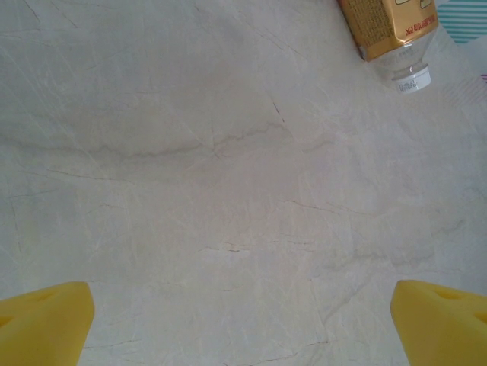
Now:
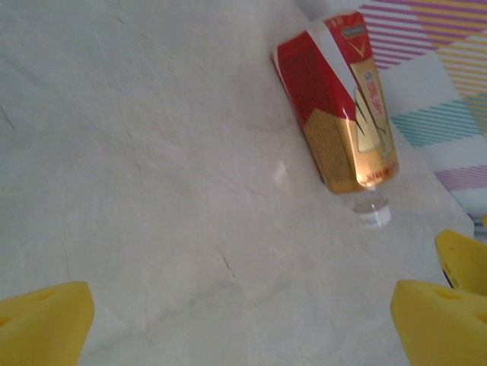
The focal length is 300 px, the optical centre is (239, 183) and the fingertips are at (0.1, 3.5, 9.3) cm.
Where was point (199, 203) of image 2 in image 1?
[250, 51]
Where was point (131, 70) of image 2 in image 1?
out of view
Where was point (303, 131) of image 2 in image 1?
[339, 4]
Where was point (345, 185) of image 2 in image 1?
[383, 45]
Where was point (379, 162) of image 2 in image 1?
[418, 12]
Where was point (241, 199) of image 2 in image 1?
[286, 56]
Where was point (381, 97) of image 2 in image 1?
out of view
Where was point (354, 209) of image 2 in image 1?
[392, 78]
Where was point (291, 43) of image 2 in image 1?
out of view
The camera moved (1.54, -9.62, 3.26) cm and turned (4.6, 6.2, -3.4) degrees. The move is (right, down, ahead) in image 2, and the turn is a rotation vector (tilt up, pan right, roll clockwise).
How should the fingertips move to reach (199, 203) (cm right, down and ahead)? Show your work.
Same point in image 1: (250, 51)
Lens distortion: small
Corrected for the turn = (250, 51) rotated by (-4.6, -6.2, 3.4) degrees = (225, 79)
Parallax in y = 79 - 203 = -124 px
Pixels from centre = 79 - 183 = -104 px
Depth = (focal length · move down - pixels from centre · move ahead) / parallax = (300 · (-9.62) - (-104) · 3.26) / (-124) = (-2886 - (-339.04)) / (-124) = -2546.96 / (-124) = 20.5 cm
Right of the camera = (x - centre x) · depth / focal length = (199 - 239) · 20.5 / 300 = -2.7 cm
Down from the camera = (y - centre y) · depth / focal length = (203 - 183) · 20.5 / 300 = 1.4 cm
From the fingertips = (right, down, depth) - fingertips = (-2.7, 1.4, 20.5) - (0.1, 3.5, 9.3) = (-2.8, -2.1, 11.2) cm
Between the fingers? no
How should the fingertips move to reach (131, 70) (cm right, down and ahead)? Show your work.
Same point in image 1: out of view, so can't triangulate
Depth ≈ 18.0 cm
Right of the camera = (x - centre x) · depth / focal length = (131 - 239) · 18.0 / 300 = -6.5 cm
Down from the camera = (y - centre y) · depth / focal length = (70 - 183) · 18.0 / 300 = -6.8 cm
From the fingertips = (right, down, depth) - fingertips = (-6.5, -6.8, 18.0) - (0.1, 3.5, 9.3) = (-6.6, -10.3, 8.7) cm
Between the fingers? no
